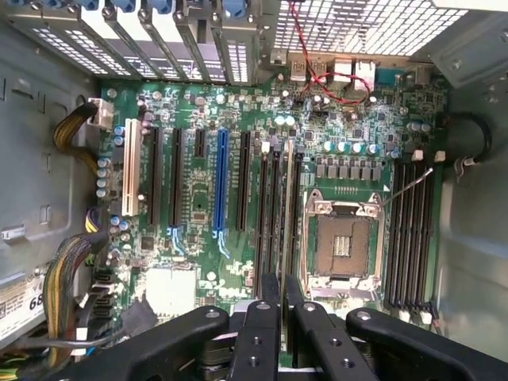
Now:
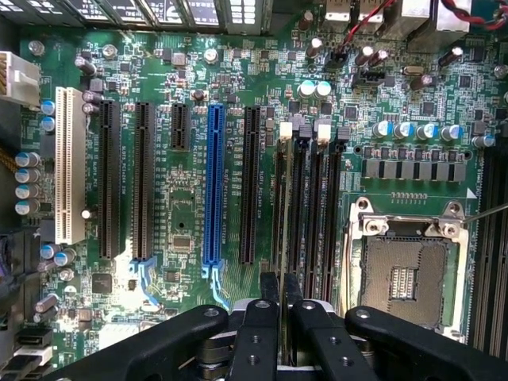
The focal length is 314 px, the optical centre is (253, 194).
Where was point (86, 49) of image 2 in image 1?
[142, 94]
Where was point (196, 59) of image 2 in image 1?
[211, 101]
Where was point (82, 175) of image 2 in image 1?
[138, 173]
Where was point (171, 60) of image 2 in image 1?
[195, 101]
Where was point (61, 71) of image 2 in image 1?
[126, 108]
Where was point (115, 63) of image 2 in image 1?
[160, 103]
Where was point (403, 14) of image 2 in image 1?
[335, 79]
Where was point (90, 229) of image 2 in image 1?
[141, 208]
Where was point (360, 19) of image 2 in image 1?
[312, 79]
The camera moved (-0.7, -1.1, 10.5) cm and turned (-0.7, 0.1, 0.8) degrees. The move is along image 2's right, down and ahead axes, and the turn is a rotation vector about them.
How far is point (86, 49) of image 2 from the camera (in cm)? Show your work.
Same point in image 1: (142, 94)
Lens distortion: small
With the camera's turn undone = (142, 94) rotated by (0.7, -0.1, -0.8) degrees = (140, 91)
Parallax in x = 140 − 86 = 54 px
Pixels from centre = 140 − 253 = -113 px
Depth = (focal length × move right − pixels from centre × move ahead) ÷ parallax = (314 × (-0.7) − (-113) × 10.5) ÷ 54 = (-219.8 − (-1186.5)) ÷ 54 = 966.7 ÷ 54 = 17.9 cm
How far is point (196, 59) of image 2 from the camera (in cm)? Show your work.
Same point in image 1: (211, 101)
Lens distortion: small
With the camera's turn undone = (211, 101) rotated by (0.7, -0.1, -0.8) degrees = (209, 97)
Parallax in y = 97 − 59 = 38 px
Pixels from centre = 97 − 194 = -97 px
Depth = (focal length × move down − pixels from centre × move ahead) ÷ parallax = (314 × (-1.1) − (-97) × 10.5) ÷ 38 = (-345.4 − (-1018.5)) ÷ 38 = 673.1 ÷ 38 = 17.7 cm
